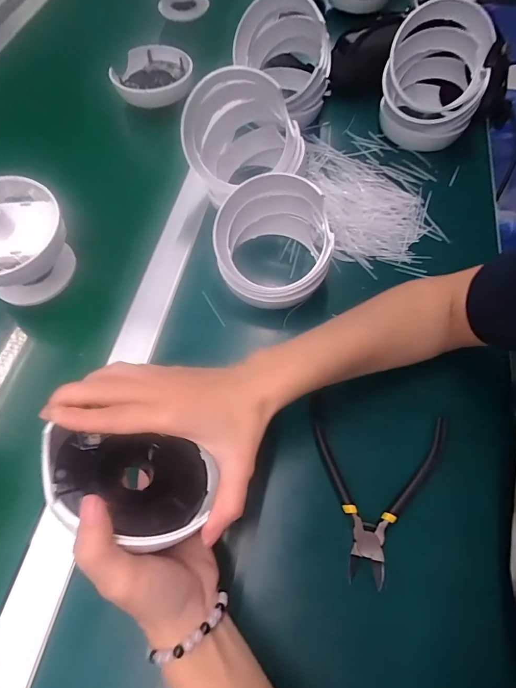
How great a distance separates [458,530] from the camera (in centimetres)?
34.3

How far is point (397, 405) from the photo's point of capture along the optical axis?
14.44 inches

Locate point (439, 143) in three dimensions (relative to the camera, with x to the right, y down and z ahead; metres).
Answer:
(0.239, -0.265, 0.509)

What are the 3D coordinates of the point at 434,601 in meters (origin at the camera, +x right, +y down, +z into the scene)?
(0.144, 0.211, 0.322)

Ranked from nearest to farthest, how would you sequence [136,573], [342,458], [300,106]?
[136,573]
[342,458]
[300,106]

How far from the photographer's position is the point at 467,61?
496 mm

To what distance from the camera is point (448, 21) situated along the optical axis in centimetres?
46.3

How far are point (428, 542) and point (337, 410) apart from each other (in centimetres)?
13.6

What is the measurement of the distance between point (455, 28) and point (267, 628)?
2.191 ft

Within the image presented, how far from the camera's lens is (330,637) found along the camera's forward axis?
0.305 metres

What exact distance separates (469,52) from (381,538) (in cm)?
57.3

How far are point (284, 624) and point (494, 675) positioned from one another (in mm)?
153

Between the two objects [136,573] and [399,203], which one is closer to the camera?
[136,573]

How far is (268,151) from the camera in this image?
48.5 cm

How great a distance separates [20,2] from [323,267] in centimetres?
86.1

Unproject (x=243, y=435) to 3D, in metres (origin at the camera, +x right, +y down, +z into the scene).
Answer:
(-0.010, 0.059, 0.252)

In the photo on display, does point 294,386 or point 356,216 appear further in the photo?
point 356,216

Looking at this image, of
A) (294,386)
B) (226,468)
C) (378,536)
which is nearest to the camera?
(226,468)

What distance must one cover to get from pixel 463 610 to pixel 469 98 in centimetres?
54.2

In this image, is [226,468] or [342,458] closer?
[226,468]

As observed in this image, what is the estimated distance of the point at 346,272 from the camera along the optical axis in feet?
1.423

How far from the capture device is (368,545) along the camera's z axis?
306 millimetres

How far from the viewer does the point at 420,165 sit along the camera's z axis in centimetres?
50.9
